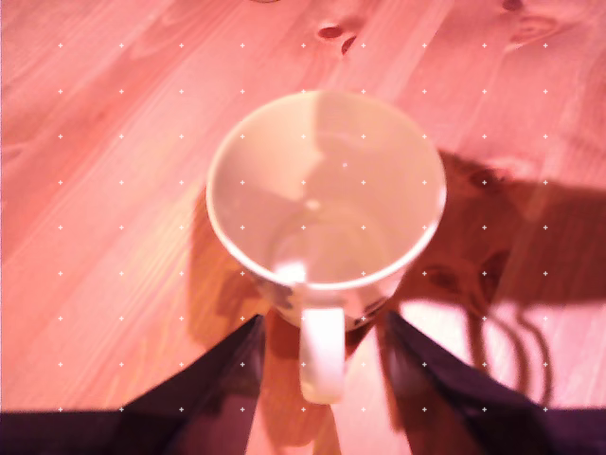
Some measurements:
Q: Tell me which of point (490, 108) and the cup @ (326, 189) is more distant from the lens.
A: point (490, 108)
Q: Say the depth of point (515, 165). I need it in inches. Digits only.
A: 9.6
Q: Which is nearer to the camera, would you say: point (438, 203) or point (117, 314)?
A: point (438, 203)
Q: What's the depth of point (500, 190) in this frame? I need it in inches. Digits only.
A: 9.3
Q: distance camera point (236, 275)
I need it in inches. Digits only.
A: 8.7
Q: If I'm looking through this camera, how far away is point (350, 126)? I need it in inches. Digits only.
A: 6.9
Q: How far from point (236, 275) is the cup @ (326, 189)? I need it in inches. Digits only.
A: 2.6
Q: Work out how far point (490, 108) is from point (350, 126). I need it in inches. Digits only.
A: 5.2
